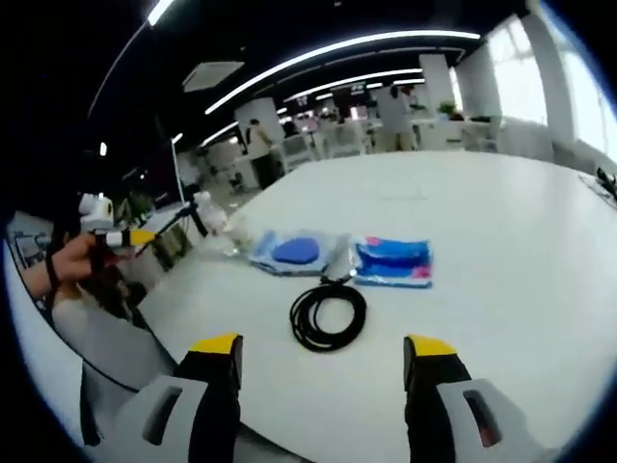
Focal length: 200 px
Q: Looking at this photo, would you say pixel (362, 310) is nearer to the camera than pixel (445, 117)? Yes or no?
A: yes
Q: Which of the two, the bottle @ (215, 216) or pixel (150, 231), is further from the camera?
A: bottle @ (215, 216)
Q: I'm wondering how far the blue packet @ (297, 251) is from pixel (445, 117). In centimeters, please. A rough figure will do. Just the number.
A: 358
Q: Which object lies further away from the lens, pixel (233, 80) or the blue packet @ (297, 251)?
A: pixel (233, 80)
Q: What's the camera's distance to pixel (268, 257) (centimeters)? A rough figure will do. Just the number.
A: 44
